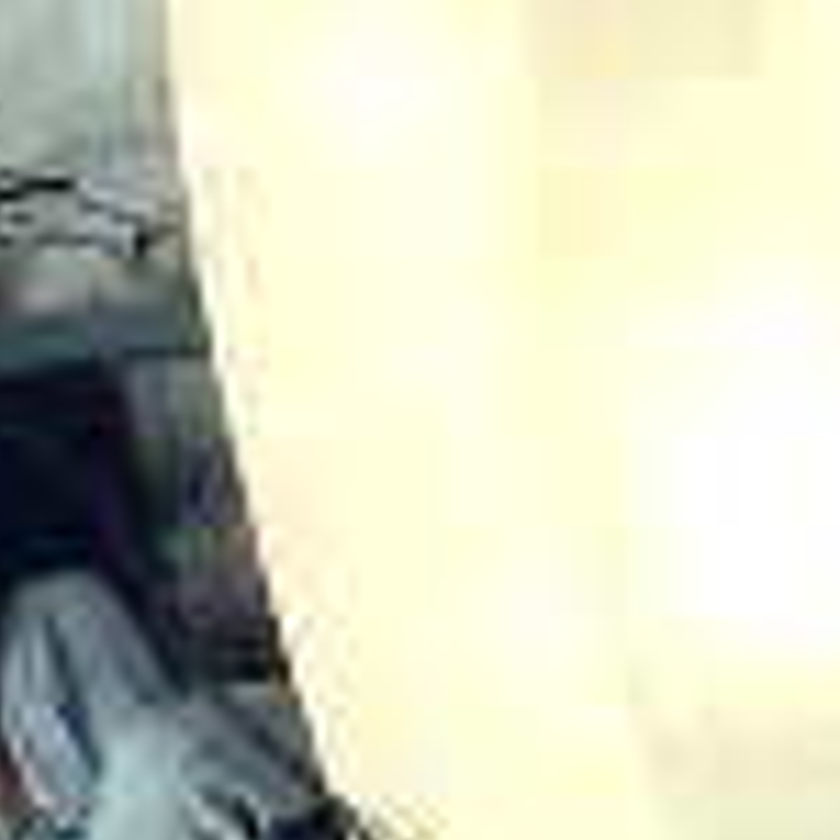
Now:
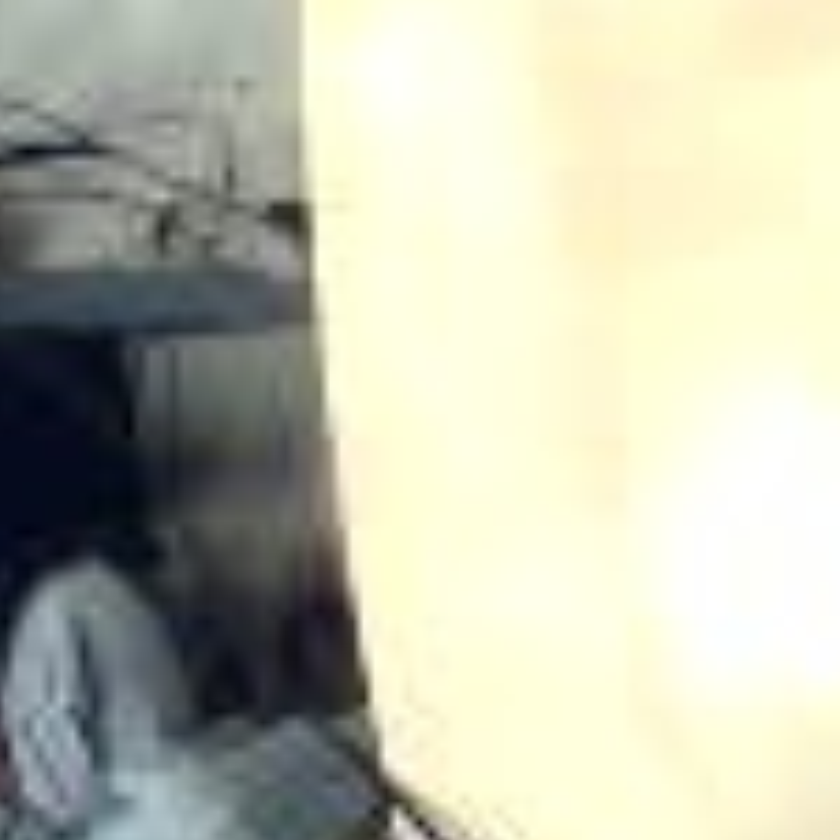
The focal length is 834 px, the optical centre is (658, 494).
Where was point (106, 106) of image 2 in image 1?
[70, 142]
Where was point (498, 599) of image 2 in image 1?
[404, 642]
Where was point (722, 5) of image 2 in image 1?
[535, 33]
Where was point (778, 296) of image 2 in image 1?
[616, 333]
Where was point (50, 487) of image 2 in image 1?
[55, 520]
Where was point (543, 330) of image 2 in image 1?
[407, 381]
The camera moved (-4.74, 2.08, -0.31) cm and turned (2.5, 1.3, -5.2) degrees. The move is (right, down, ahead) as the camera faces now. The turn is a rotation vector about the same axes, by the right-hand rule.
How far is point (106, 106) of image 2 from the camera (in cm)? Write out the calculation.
Same point in image 1: (70, 142)
Lens distortion: too large to triangulate
Depth ≈ 166.9 cm
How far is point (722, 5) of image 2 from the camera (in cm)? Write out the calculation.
Same point in image 1: (535, 33)
Lens distortion: too large to triangulate
Depth ≈ 22.8 cm
